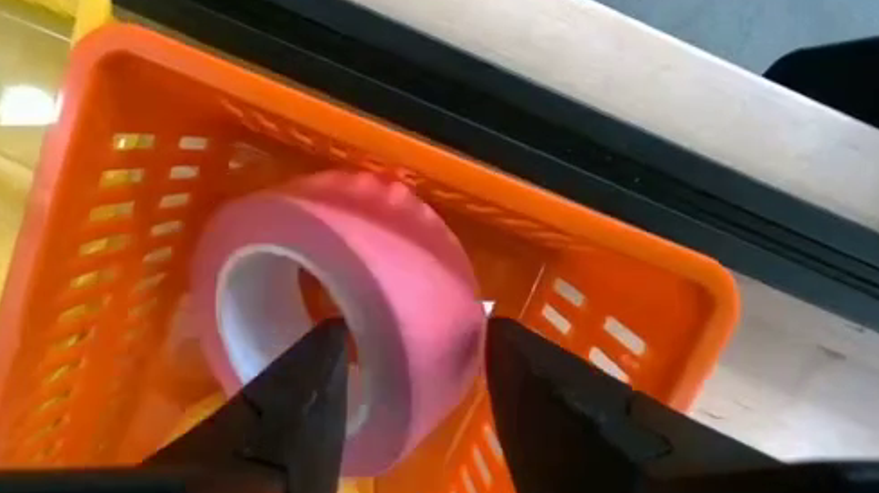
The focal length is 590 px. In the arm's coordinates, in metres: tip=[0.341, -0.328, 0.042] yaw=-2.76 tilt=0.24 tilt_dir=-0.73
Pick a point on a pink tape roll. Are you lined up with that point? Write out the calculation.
Pink tape roll: at (350, 315)
Where the gripper would land: (427, 339)
Gap right in the picture: about -0.014 m
Gap up in the picture: about 0.005 m
Picture right, in the arm's axes = (cos(yaw), sin(yaw)) = (cos(-2.76), sin(-2.76)) = (-0.928, -0.372)
Picture up, in the arm's axes = (-sin(yaw), cos(yaw)) = (0.372, -0.928)
Move = gap right * picture right + gap up * picture up = -0.014 * (-0.928, -0.372) + 0.005 * (0.372, -0.928) = (0.015, 0.001) m
New position = tip + move = (0.341, -0.328) + (0.015, 0.001) = (0.356, -0.327) m
Distance to move = sqrt(0.015^2 + 0.001^2) = 0.015 m
Lined up (within 0.02 m)? 0.015 < 0.02, so yes
